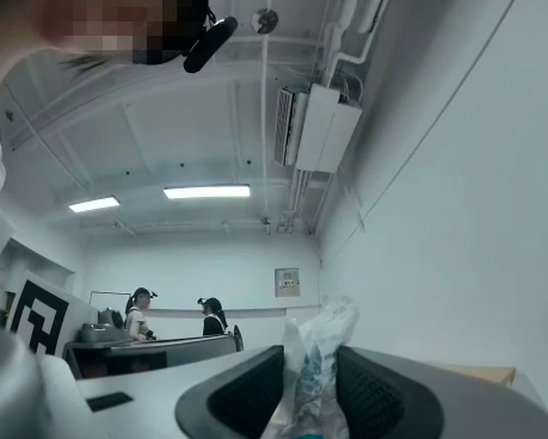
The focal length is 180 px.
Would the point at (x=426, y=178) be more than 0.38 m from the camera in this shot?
yep

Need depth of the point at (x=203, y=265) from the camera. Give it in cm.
around 346.9 cm

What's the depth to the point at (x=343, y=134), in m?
around 1.794 m

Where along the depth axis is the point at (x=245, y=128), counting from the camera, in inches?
around 95.4 in

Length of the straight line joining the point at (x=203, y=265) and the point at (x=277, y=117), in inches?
around 114.3 in

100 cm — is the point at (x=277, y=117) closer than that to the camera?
nope

